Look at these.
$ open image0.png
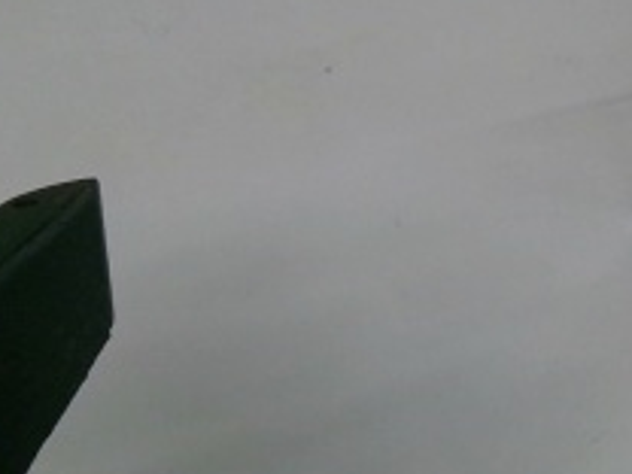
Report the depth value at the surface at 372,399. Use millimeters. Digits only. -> 169
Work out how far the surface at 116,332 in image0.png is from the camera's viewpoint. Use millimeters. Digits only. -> 171
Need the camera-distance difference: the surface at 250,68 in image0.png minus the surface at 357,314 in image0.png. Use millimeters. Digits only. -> 43
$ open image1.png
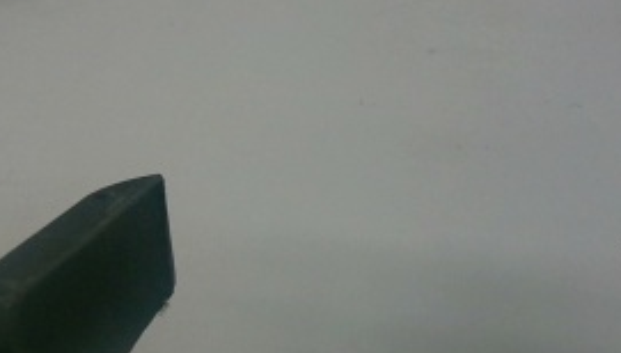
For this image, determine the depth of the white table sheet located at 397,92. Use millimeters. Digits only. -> 231
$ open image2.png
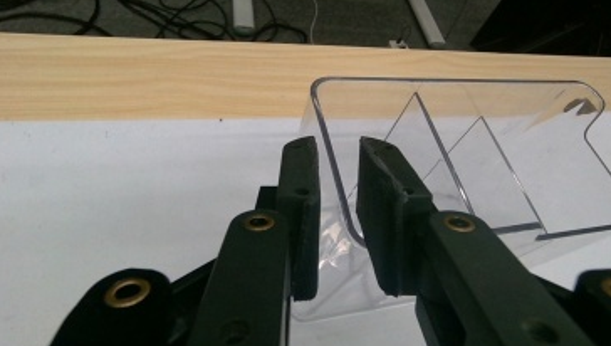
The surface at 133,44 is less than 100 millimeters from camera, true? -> no
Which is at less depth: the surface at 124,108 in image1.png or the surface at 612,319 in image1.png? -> surface at 612,319 in image1.png
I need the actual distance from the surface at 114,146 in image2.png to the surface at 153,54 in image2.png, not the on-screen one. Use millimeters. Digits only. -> 105
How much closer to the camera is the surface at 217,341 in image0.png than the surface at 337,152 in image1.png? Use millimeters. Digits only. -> 41
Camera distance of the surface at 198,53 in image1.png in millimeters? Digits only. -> 276
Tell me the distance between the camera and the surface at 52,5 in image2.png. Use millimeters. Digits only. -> 1190
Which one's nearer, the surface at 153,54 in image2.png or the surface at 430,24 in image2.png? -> surface at 153,54 in image2.png
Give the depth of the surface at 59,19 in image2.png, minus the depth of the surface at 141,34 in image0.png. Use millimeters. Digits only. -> 935
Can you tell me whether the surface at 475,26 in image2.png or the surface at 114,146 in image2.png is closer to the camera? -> surface at 114,146 in image2.png
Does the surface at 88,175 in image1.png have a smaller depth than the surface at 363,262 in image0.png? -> no
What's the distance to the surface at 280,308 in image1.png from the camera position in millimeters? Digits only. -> 172
